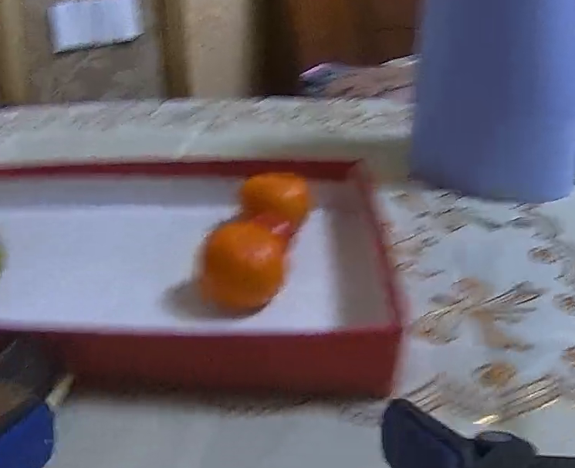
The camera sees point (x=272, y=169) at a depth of 378 mm.
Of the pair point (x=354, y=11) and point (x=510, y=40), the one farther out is point (x=354, y=11).
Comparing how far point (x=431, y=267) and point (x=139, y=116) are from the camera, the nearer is point (x=431, y=267).
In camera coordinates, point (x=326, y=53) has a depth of 1273 mm.
